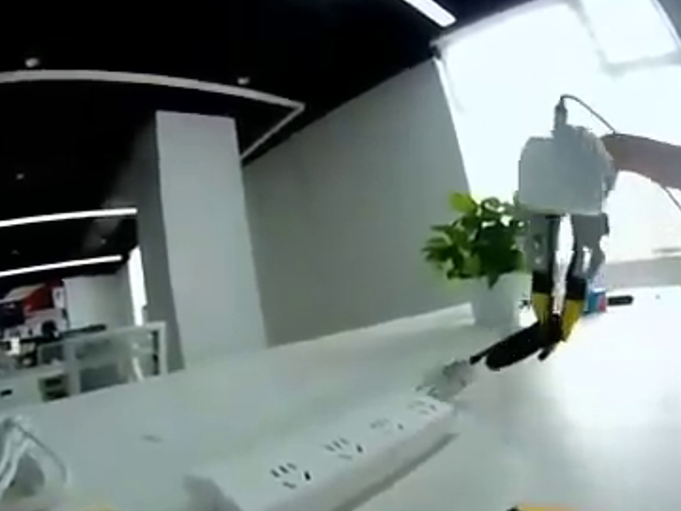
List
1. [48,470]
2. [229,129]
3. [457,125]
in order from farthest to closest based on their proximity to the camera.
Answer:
[229,129] > [457,125] > [48,470]

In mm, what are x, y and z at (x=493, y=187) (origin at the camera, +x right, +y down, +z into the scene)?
(931, -443, 2313)

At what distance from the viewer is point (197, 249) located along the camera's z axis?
263.1 cm

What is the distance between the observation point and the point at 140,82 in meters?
2.36

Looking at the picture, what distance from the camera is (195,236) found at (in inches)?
103.96

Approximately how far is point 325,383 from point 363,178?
2422 millimetres

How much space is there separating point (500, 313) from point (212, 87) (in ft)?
8.38

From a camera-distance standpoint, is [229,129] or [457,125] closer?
[457,125]

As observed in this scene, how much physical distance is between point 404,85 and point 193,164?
5.276 feet

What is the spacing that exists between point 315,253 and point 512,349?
2.79 metres

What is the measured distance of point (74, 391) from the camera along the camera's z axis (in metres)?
1.17

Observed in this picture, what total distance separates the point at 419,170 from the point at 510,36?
1147 mm

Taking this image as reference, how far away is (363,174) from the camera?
286.7cm

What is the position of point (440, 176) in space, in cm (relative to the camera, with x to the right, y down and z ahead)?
(64.0, -52.3, 249.3)

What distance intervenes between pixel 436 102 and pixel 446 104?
7.2 cm

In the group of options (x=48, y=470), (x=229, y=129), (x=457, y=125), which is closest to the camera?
(x=48, y=470)

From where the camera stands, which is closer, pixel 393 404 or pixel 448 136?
pixel 393 404

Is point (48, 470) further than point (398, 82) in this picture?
No

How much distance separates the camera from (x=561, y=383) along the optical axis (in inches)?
14.89

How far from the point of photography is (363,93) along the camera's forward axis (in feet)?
9.43

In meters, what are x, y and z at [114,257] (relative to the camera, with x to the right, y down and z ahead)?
(-2.694, -0.075, 4.268)

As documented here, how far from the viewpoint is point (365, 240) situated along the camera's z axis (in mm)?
2844

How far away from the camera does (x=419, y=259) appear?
2.57 metres
